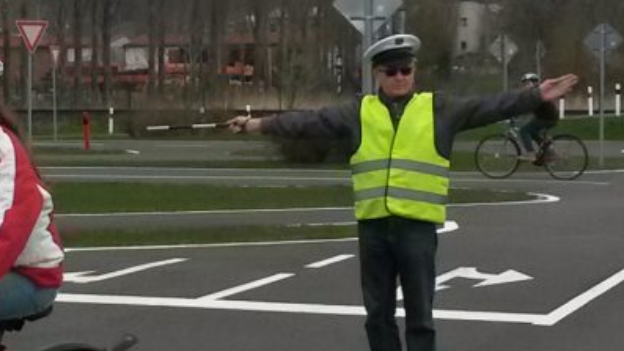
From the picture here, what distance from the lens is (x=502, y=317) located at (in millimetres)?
12754

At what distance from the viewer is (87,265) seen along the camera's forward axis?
1630 cm

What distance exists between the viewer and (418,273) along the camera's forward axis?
9.19 metres

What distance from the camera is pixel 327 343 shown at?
11.4 m

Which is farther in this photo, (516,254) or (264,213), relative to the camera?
(264,213)

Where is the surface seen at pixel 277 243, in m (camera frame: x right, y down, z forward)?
(-0.36, 0.70, 19.01)

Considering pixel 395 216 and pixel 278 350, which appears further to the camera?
pixel 278 350

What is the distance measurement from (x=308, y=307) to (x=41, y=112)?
5882 centimetres

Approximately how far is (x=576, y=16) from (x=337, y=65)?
46.6ft

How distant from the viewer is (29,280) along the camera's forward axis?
18.6ft

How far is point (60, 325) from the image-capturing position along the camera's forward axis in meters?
12.2

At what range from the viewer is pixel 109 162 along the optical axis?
128ft

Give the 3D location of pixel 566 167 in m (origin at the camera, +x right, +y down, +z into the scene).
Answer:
(4.58, -0.14, 33.44)

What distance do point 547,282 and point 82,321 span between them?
442cm

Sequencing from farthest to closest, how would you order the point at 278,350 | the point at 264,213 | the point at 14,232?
the point at 264,213 > the point at 278,350 > the point at 14,232

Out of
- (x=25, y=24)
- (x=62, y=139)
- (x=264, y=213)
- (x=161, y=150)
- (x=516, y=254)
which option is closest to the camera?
(x=516, y=254)

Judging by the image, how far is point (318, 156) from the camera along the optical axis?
123ft

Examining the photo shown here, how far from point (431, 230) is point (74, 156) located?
33.7m

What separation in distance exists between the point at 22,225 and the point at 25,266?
11.3 inches

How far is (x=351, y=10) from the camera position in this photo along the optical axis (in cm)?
2496

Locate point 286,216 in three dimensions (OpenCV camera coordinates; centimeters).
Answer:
(-32, 52, 2353)

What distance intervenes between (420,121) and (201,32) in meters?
70.8

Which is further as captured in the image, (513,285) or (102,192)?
(102,192)
